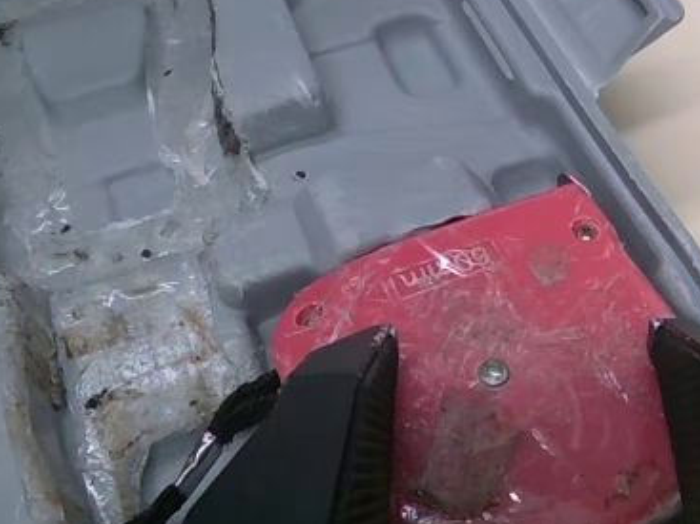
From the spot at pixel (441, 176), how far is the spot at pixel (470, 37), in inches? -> 2
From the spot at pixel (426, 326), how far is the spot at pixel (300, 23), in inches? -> 4
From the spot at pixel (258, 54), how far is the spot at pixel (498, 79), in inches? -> 2
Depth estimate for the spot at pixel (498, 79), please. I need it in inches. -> 6
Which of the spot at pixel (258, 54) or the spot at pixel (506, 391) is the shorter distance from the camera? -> spot at pixel (506, 391)
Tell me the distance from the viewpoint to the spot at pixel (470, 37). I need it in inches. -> 6
